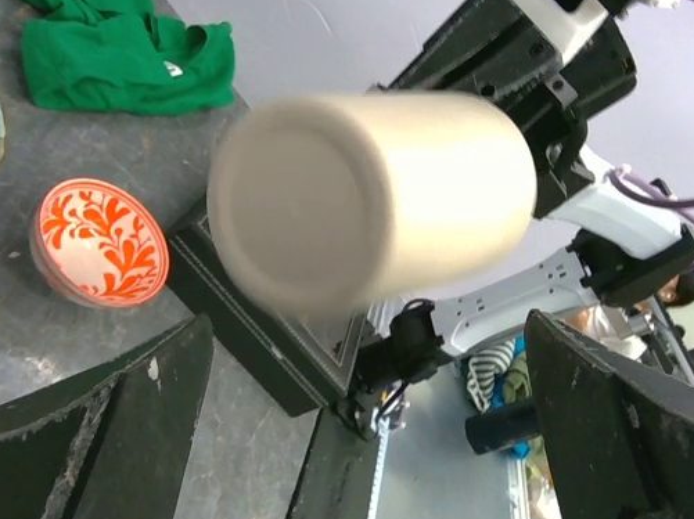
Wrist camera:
> Turn this picture through a full turn: is the red-and-white patterned bowl located at (x=99, y=248) then on the left or right of it?
Left.
> For a person standing where the camera is and facing the same way, which hand, left or right, is farther from the red-and-white patterned bowl located at (x=99, y=248)?
Right.
